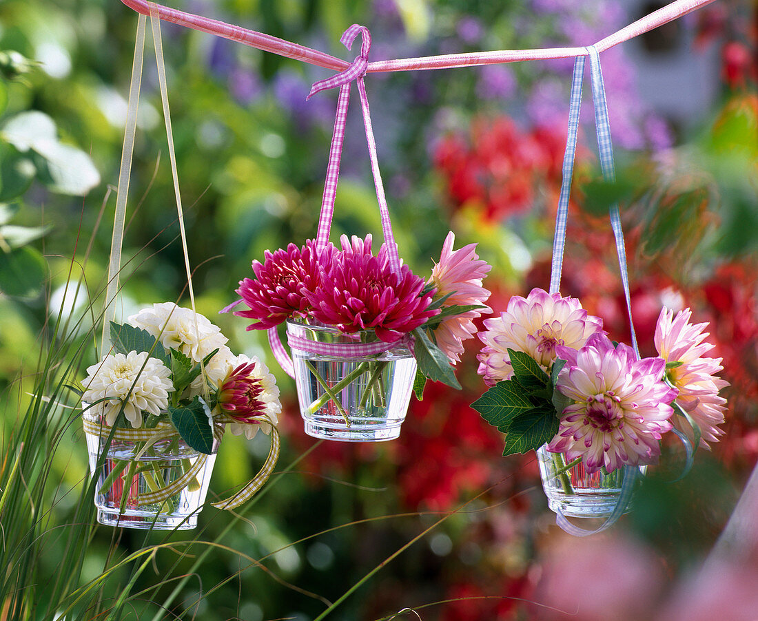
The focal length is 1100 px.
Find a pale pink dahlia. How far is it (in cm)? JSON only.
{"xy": [691, 373], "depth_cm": 65.2}
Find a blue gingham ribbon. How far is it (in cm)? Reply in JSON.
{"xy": [615, 227], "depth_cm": 67.8}
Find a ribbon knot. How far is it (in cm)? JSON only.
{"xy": [353, 67], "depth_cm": 72.2}
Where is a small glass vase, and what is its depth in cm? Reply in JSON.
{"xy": [147, 480], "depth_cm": 70.1}
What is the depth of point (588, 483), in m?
0.668
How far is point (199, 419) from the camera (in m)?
0.674
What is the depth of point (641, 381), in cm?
61.5
